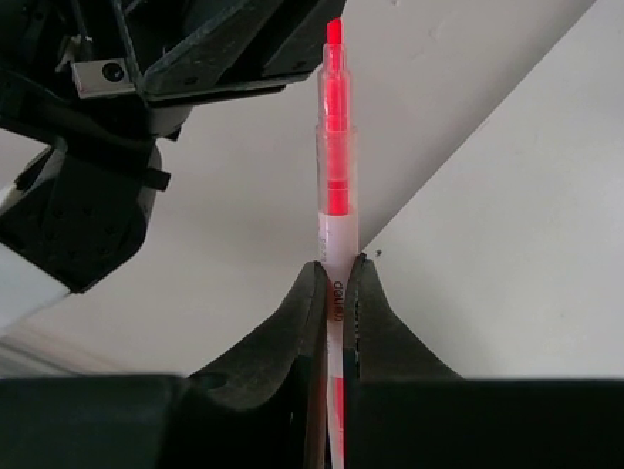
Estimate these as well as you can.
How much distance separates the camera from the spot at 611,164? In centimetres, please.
47.1
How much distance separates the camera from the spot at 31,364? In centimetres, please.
69.8
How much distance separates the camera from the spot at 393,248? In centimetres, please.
66.5
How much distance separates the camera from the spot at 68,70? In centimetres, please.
24.8
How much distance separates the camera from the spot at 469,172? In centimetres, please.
62.2
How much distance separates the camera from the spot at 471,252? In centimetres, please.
55.6
